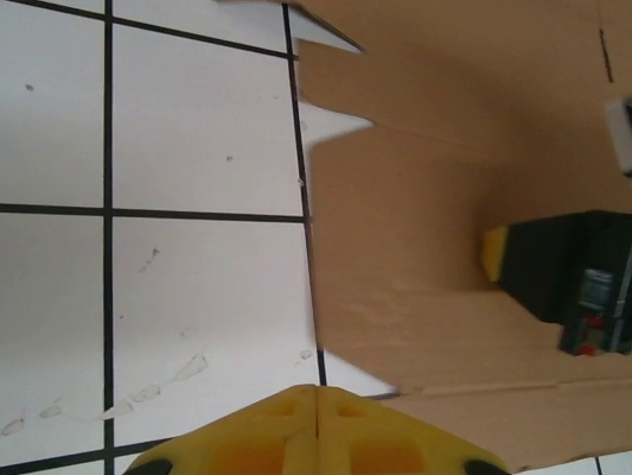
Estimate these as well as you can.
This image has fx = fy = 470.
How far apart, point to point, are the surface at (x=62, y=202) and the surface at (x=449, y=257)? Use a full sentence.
The distance separating the surface at (x=62, y=202) and the surface at (x=449, y=257) is roughly 21.8 cm.
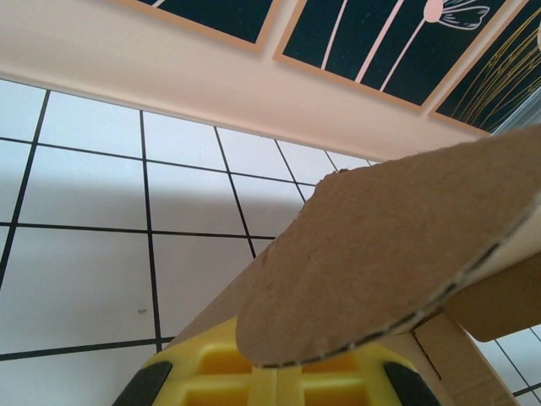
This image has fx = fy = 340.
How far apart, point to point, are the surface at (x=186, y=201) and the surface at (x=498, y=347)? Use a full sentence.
The distance separating the surface at (x=186, y=201) and the surface at (x=498, y=347) is roughly 40.7 cm.
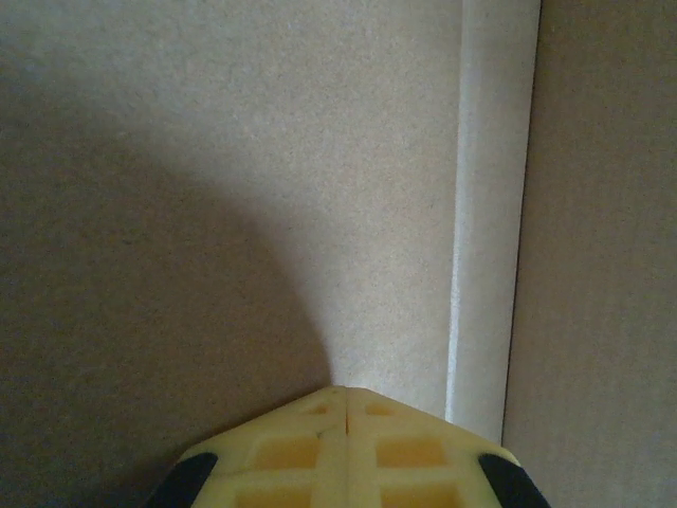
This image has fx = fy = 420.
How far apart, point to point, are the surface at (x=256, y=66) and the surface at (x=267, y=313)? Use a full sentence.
The distance separating the surface at (x=256, y=66) and the surface at (x=267, y=313) is roughly 4.4 cm.
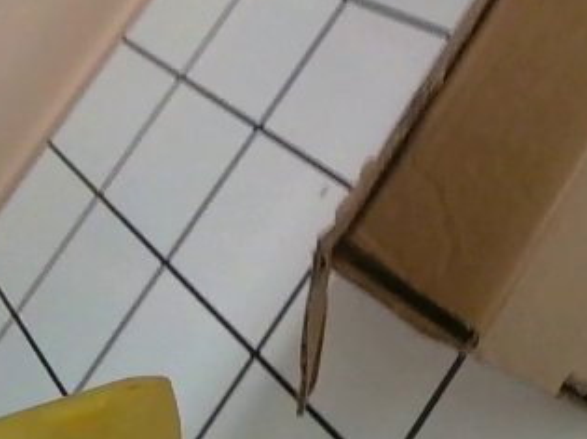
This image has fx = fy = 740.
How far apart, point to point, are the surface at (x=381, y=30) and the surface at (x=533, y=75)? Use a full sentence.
The distance separating the surface at (x=381, y=30) and the surface at (x=533, y=75) is roughly 28.0 cm.
